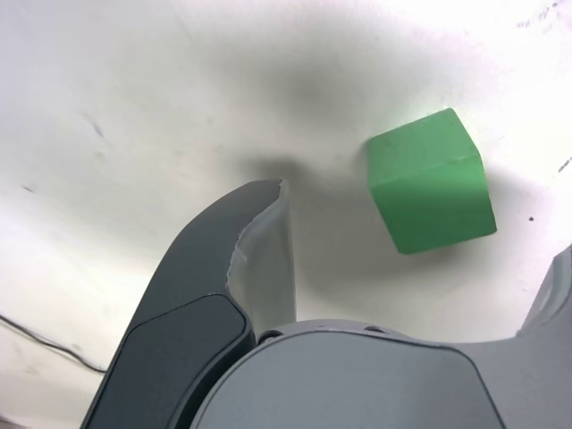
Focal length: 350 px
farther from lens, pixel <64, 360> or the green cube at <429, 180>: pixel <64, 360>
farther from lens, pixel <298, 220> or pixel <130, 298>: pixel <130, 298>
farther from lens, pixel <184, 46> or pixel <71, 243>: pixel <71, 243>
farther from lens, pixel <86, 382> or pixel <100, 107>: pixel <86, 382>
direct distance the green cube at <429, 180>–pixel <130, 298>: 241 mm
3D dist pixel <298, 220> to pixel <86, 382>: 354 mm
